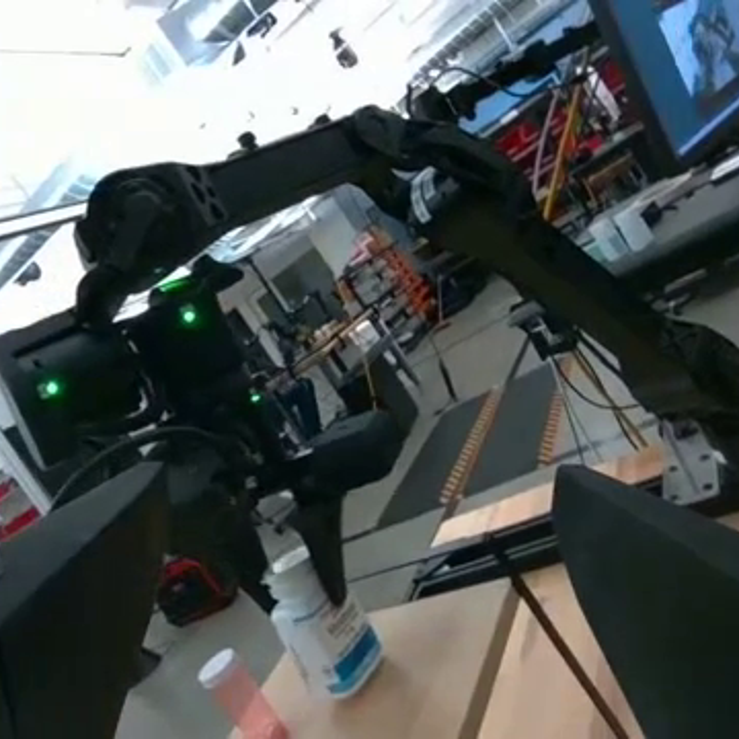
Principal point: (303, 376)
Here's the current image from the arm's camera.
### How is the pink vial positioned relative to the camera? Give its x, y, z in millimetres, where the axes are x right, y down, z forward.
(-46, 184, 401)

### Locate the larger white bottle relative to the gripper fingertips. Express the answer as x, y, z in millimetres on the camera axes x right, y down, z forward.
(4, 136, 285)

